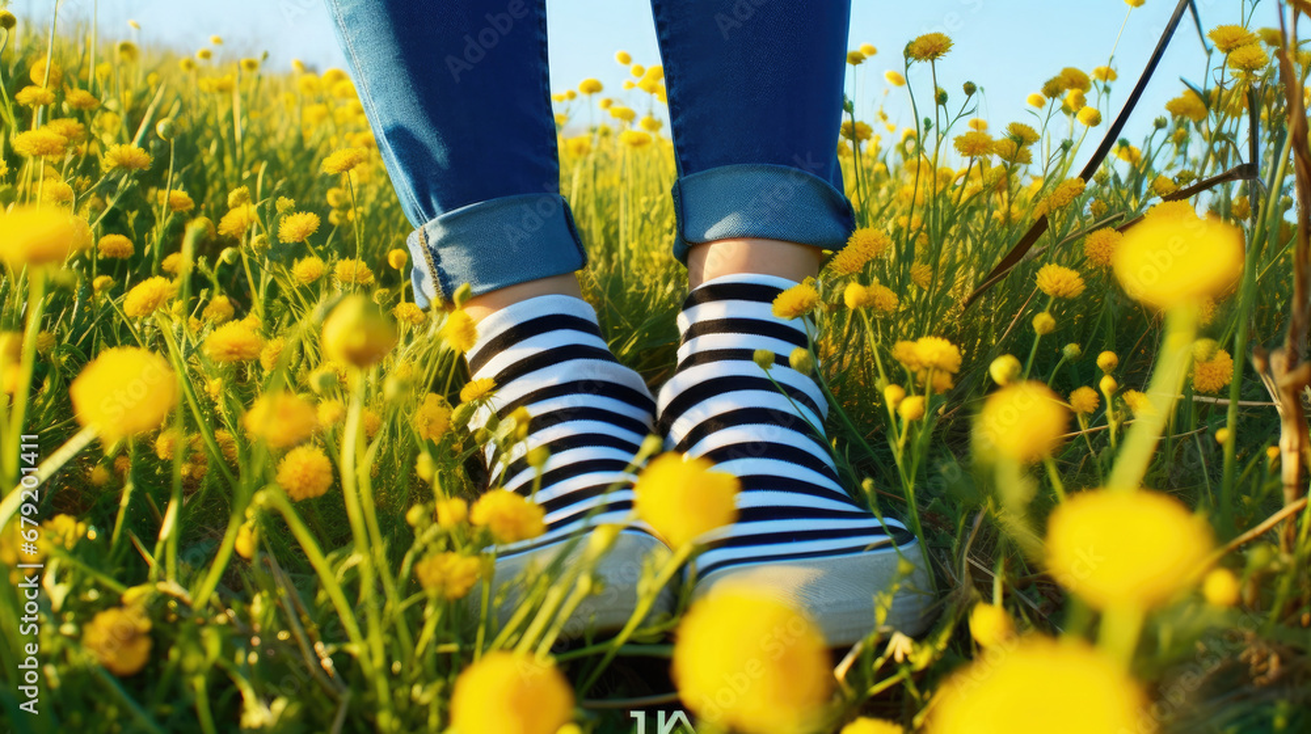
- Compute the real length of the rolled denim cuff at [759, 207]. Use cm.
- Around 14.4 centimetres, longest side.
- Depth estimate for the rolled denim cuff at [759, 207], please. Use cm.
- Estimated at 83.3 centimetres.
